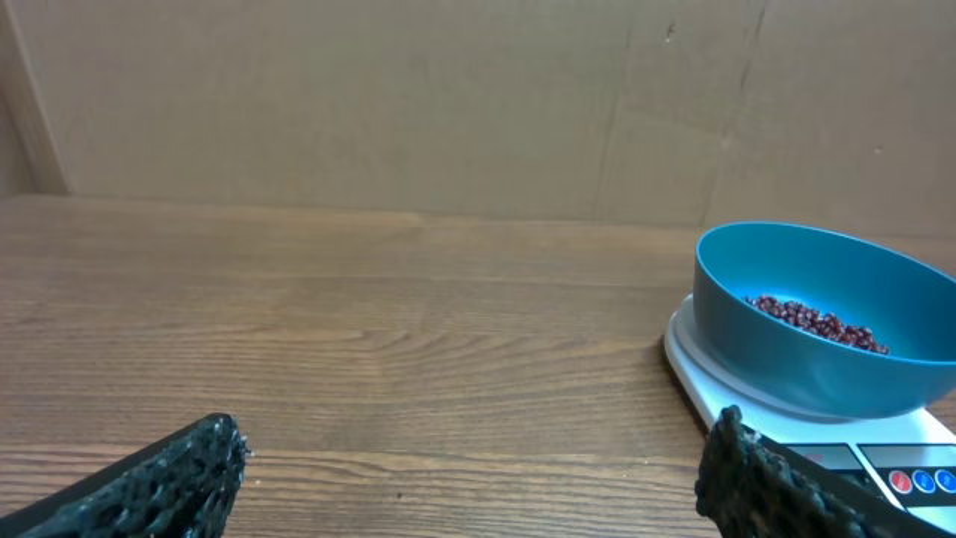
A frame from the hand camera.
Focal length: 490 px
1. what move, relative to the hand itself, reaches the scale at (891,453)
Shift 0.249 meters right, 0.155 meters down and 0.142 meters forward.
2. Does the end effector need a leftward or rightward shift to align with the blue bowl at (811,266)?
Going by the photo, right.
3. Please tell me the depth of the blue bowl as seen from the camera.
The depth is 0.381 meters.
